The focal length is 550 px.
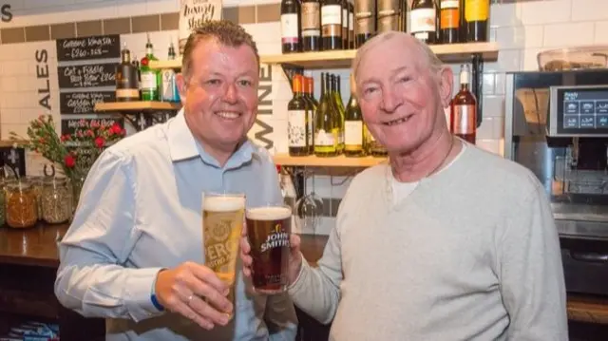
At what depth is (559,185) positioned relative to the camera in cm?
191

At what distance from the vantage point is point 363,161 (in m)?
2.29

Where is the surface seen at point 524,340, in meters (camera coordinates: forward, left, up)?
(1.15, -0.46, -0.36)

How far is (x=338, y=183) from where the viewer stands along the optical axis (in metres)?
2.71

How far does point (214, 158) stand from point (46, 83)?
228 cm

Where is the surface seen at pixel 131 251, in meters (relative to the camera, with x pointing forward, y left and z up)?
(1.42, 0.45, -0.21)

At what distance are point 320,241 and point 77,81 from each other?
1.77m

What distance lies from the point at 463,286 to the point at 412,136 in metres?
0.36

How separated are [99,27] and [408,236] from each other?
101 inches

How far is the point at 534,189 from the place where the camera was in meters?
1.21

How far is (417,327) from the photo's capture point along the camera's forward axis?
121cm

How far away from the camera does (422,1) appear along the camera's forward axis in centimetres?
214

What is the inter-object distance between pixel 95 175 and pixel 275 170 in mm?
543

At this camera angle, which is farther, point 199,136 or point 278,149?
point 278,149

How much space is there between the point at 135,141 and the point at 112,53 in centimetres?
189

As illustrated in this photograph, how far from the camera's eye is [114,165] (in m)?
1.38

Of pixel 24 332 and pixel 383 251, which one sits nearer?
pixel 383 251

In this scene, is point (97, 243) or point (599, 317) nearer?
point (97, 243)

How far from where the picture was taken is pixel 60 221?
2895mm

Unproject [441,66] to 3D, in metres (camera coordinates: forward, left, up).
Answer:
(1.36, -0.34, 0.26)

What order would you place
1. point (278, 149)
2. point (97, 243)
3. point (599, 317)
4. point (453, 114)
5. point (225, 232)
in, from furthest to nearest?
point (278, 149)
point (453, 114)
point (599, 317)
point (97, 243)
point (225, 232)

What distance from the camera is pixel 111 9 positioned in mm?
3119

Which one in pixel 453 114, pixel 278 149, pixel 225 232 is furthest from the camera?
pixel 278 149
